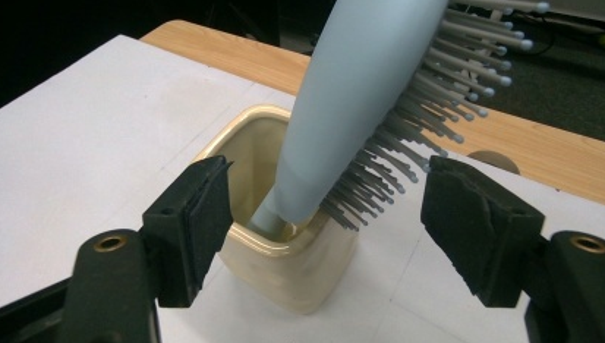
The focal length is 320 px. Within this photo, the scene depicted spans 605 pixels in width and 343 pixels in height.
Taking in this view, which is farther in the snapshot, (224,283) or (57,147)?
(57,147)

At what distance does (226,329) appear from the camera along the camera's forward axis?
21.8 cm

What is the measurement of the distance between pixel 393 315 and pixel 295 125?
163 mm

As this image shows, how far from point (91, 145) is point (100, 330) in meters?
0.36

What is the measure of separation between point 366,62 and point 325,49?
1.6cm

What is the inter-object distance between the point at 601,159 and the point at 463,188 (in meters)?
0.32

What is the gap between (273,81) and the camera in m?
0.42

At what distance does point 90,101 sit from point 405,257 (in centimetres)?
40.6

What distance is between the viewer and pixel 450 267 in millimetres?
230

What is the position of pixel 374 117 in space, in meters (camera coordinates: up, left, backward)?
(0.017, -0.022, -0.099)

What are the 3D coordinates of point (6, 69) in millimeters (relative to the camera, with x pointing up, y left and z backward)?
(283, 821, -872)

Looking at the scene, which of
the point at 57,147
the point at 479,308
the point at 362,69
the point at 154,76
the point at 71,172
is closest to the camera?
the point at 362,69

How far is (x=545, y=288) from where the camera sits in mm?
65

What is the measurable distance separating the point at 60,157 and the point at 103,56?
0.20 m

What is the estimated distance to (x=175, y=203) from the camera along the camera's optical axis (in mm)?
75

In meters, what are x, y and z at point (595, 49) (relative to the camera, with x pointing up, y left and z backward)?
(0.548, -1.312, -1.424)

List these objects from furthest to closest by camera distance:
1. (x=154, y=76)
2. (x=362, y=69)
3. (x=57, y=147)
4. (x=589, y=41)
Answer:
(x=589, y=41) > (x=154, y=76) > (x=57, y=147) > (x=362, y=69)

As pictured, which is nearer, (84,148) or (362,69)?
(362,69)

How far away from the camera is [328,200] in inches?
5.34

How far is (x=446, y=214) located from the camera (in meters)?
0.09

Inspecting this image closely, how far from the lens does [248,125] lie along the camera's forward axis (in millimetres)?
194

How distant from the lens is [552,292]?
0.206 feet

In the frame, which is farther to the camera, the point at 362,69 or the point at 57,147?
the point at 57,147
